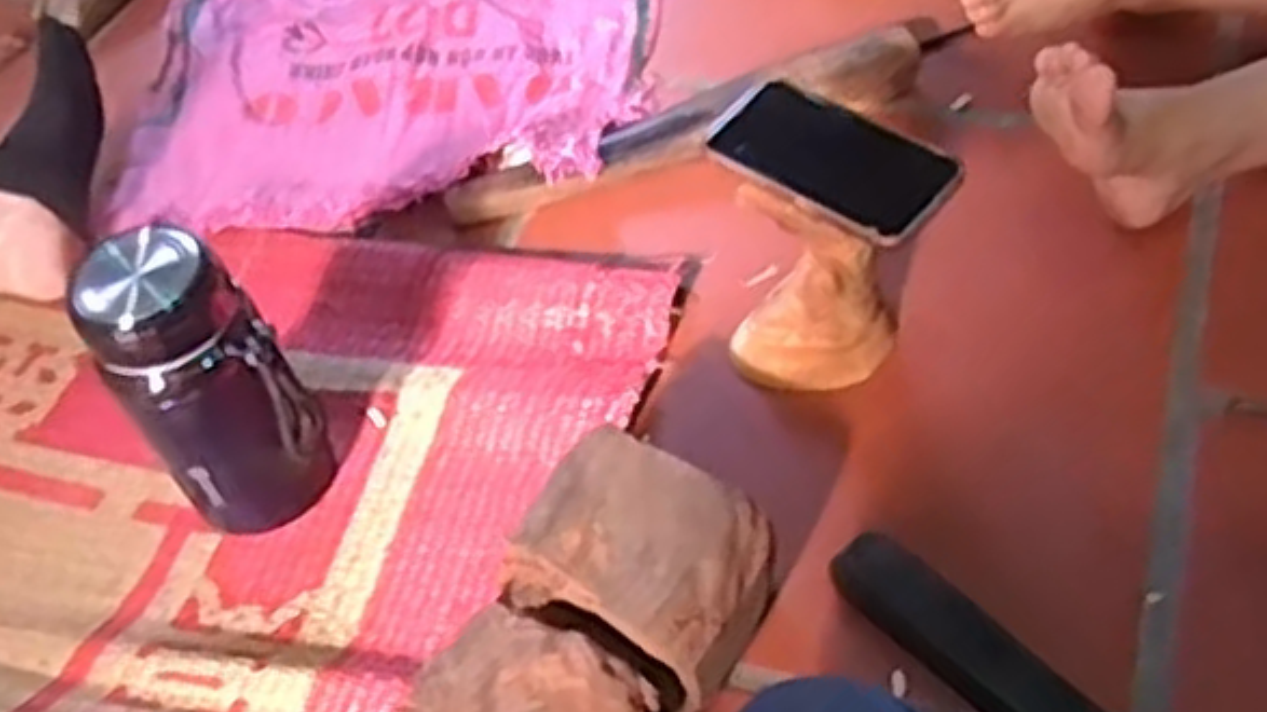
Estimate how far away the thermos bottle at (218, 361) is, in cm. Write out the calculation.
Edges: (101, 241), (303, 516)
Real span ≈ 21.3 cm
Span in pixels = sqrt((303 - 101)^2 + (516 - 241)^2) = 341 px
Focal length ≈ 1340 px
Depth = focal length * real span / span in pixels = 1340 * 21.3 / 341 = 83.7 cm
